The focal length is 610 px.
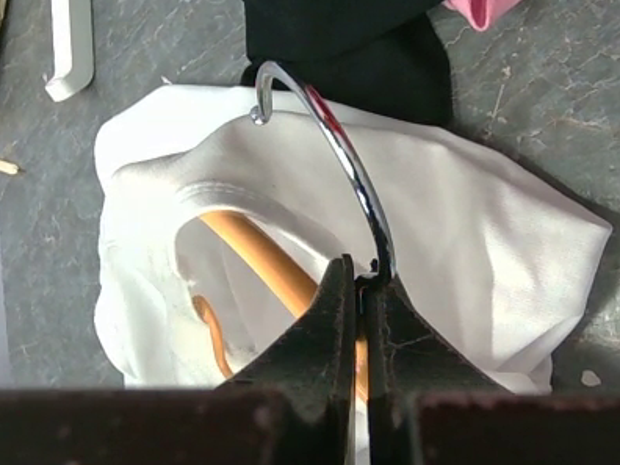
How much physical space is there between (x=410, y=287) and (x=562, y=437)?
0.684 feet

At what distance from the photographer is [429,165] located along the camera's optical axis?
0.251 metres

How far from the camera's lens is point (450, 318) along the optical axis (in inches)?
9.29

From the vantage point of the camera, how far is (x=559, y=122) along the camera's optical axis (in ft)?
0.776

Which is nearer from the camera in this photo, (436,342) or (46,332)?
(436,342)

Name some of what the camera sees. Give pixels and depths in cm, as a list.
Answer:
- orange arch [255,249]: 17.4 cm
- shirt [500,227]: 23.2 cm

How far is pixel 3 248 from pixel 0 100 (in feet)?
0.511

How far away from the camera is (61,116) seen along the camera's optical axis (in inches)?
22.17

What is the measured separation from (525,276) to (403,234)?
0.050 metres

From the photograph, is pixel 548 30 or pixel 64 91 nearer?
pixel 548 30

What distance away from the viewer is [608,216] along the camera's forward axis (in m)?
0.225

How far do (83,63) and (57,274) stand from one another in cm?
20.1

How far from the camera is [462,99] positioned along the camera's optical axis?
26.8cm

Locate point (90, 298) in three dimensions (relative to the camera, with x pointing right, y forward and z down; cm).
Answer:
(-18.7, 54.6, 5.6)

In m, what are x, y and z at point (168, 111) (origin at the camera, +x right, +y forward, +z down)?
(-0.093, 0.413, -0.080)

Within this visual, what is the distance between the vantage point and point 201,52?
16.00 inches

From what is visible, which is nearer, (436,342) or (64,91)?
(436,342)

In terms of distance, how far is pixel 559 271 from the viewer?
218 millimetres
